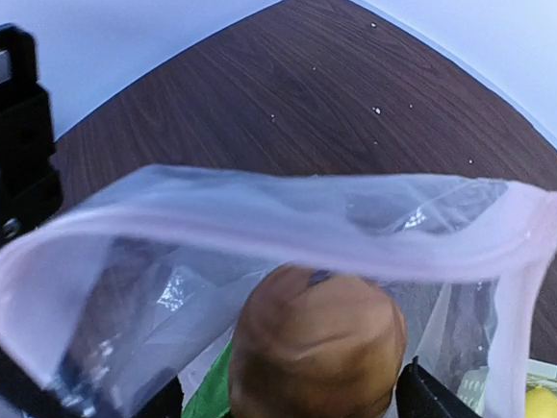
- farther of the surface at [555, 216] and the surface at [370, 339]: The surface at [555, 216]
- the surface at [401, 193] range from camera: 34.7 centimetres
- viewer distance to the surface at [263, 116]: 43.7 centimetres
